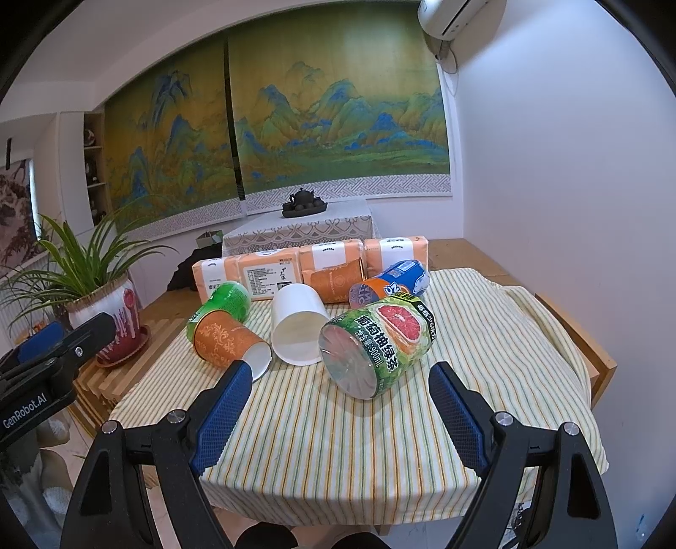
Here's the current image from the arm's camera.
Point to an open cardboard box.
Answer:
I'd need a view that shows the open cardboard box, and this one doesn't.
